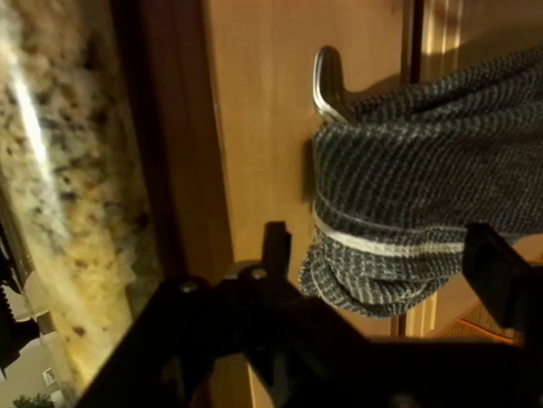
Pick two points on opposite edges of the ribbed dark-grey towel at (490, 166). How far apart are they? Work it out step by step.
Actual size ~ 8.7 cm
Endpoints: (455, 73), (517, 238)
Size in pixels = sqrt((517 - 455)**2 + (238 - 73)**2) = 176 px
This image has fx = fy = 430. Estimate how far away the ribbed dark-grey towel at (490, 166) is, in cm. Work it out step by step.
Distance = focal length * actual size / size in pixels = 430 * 8.7 / 176 = 21.3 cm
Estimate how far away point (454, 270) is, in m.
0.204
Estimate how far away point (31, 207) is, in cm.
11.3
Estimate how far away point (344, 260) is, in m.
0.181
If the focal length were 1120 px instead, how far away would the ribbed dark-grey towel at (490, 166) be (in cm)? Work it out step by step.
Distance = focal length * actual size / size in pixels = 1120 * 8.7 / 176 = 55.4 cm
